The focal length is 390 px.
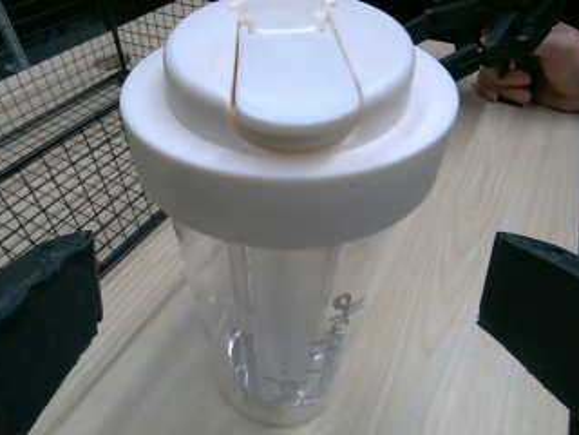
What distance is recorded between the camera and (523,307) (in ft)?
0.28

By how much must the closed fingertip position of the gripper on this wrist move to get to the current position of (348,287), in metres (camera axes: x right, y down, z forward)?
(0.017, 0.013, 0.003)

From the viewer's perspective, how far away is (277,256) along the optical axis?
0.10 metres

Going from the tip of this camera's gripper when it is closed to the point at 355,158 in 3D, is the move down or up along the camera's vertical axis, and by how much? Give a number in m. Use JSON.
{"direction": "up", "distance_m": 0.019}

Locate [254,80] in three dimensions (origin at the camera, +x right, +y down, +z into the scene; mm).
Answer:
(-7, -27, 79)

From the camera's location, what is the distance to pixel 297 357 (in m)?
0.14

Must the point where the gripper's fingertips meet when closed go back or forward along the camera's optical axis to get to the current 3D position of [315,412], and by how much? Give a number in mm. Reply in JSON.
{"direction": "forward", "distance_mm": 81}

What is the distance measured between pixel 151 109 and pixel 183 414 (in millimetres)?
172

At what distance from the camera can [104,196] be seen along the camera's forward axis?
1.028 ft

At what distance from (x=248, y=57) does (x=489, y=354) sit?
21.8 centimetres

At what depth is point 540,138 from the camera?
1.236 feet

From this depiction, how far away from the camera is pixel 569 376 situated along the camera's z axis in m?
0.08

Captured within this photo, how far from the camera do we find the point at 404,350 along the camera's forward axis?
0.23 meters

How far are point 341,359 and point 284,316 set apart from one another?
2.32 inches

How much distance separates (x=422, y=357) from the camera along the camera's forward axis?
0.23 m

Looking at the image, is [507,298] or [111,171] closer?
[507,298]

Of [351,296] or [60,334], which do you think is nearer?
[60,334]

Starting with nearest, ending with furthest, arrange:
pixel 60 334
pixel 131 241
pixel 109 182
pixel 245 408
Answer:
1. pixel 60 334
2. pixel 245 408
3. pixel 131 241
4. pixel 109 182

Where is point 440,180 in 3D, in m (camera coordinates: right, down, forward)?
(0.123, -0.030, 0.335)

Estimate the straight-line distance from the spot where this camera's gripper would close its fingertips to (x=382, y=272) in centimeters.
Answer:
17.0

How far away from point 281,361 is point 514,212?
0.807ft

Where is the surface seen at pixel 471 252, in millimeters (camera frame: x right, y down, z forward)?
(124, 24, 282)

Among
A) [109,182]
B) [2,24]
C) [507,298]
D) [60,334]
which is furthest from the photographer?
[2,24]

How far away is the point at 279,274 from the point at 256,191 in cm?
3.4

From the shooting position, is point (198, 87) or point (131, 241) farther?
point (131, 241)

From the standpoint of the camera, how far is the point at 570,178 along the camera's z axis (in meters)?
0.34

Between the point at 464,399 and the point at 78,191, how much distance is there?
31.0cm
